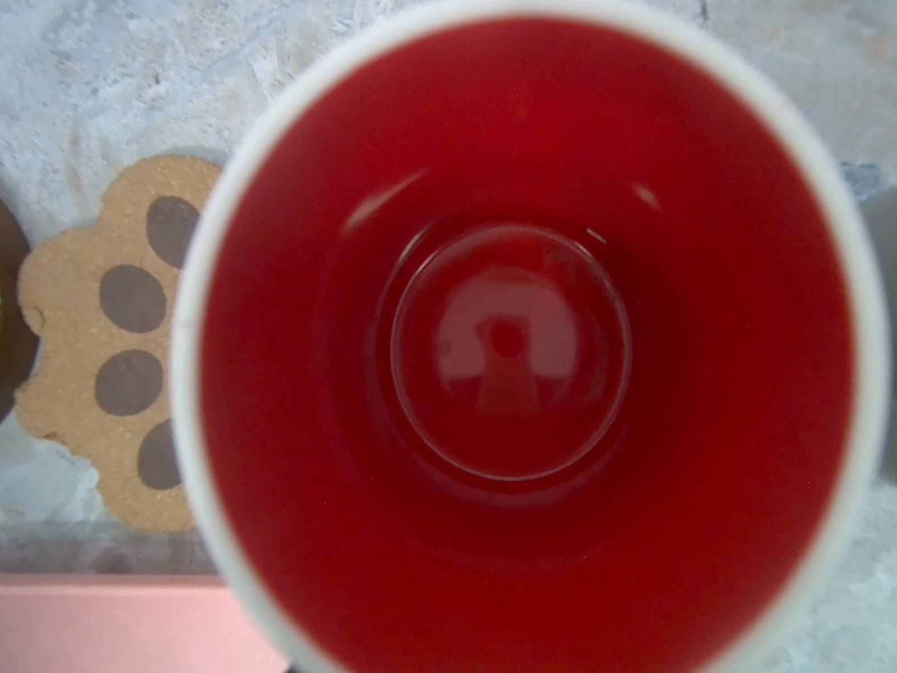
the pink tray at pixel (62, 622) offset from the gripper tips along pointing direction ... 1.2 cm
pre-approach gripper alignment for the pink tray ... left 15.3 cm, then down 5.4 cm
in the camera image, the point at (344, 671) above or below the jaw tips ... below
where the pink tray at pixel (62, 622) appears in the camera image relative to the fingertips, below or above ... below
